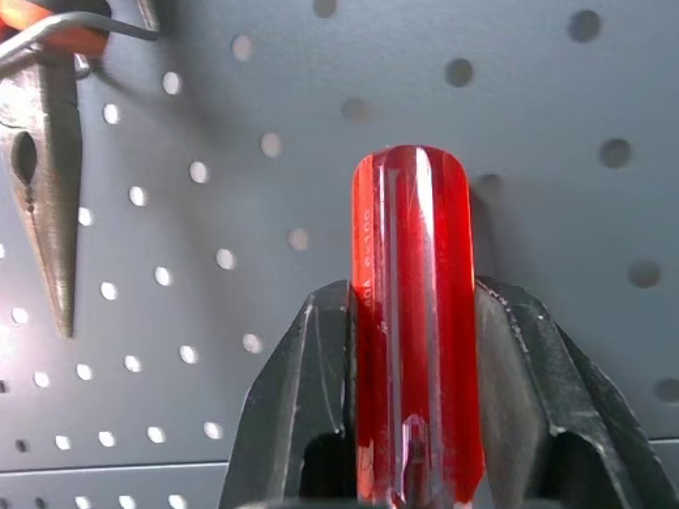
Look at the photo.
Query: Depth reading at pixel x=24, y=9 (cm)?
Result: Roughly 11.9 centimetres.
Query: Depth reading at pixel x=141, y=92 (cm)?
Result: Roughly 15.5 centimetres.
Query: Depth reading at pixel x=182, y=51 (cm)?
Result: Roughly 14.6 centimetres.
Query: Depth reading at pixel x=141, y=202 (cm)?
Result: Roughly 16.3 centimetres.
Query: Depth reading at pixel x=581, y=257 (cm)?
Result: Roughly 11.7 centimetres.
